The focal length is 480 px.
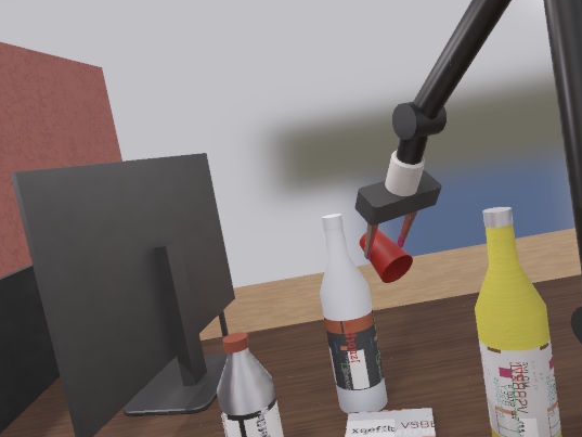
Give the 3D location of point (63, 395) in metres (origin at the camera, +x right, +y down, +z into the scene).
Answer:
(-0.469, 0.364, 1.005)

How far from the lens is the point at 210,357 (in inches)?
40.80

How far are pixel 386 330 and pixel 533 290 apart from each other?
52.6 cm

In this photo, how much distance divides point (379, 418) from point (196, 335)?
1.316 ft

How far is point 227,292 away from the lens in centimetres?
118.1

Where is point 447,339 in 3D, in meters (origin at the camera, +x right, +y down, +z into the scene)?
(0.301, 0.234, 0.935)

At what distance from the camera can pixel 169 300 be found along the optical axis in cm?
89.6

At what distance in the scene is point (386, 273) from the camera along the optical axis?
0.932 metres

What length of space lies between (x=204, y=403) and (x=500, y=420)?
48.6 cm

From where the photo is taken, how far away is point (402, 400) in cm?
75.2

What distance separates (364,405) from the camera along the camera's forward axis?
730mm

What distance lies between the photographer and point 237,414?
562mm

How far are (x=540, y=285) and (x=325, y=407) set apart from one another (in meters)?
0.651

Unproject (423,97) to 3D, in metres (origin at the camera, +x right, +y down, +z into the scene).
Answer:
(0.189, -0.174, 0.690)

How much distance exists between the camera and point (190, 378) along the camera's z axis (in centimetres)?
91.4

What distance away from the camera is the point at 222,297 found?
45.36 inches
